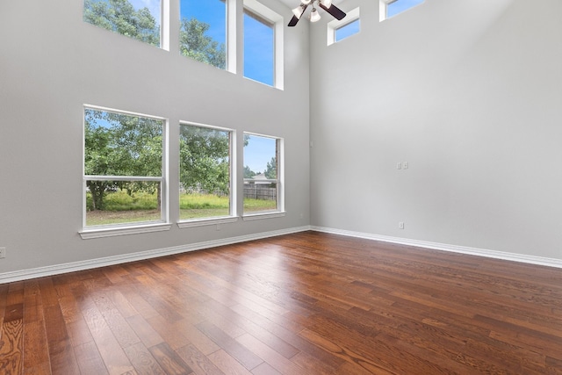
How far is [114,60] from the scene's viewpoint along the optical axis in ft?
11.8

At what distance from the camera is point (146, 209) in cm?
398

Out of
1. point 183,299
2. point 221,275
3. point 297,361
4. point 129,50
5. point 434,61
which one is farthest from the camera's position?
point 434,61

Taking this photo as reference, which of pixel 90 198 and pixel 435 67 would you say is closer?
pixel 90 198

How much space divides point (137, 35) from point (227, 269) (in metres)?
3.58

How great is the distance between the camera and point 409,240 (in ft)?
15.3

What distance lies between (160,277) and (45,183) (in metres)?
1.73

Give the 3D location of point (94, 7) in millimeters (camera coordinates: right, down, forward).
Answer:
(-2468, -2381, 3566)

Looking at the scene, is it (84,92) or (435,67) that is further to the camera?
(435,67)

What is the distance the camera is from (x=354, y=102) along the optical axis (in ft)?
17.8

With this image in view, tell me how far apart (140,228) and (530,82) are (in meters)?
5.63

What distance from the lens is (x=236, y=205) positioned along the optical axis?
4.97 meters

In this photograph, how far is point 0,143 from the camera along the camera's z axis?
2.87 metres

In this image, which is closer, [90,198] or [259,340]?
[259,340]

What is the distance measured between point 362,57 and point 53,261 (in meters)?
5.86

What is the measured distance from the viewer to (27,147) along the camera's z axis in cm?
302

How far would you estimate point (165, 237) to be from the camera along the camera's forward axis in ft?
13.3

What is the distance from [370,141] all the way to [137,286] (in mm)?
4439

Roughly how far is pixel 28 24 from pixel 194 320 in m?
3.71

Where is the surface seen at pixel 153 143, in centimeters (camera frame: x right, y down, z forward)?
(-193, -66, 407)

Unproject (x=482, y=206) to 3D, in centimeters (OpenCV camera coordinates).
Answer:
(293, 28, 393)

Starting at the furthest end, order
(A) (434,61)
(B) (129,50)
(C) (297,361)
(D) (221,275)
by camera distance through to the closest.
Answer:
(A) (434,61) > (B) (129,50) > (D) (221,275) > (C) (297,361)

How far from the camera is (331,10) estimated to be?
384 centimetres
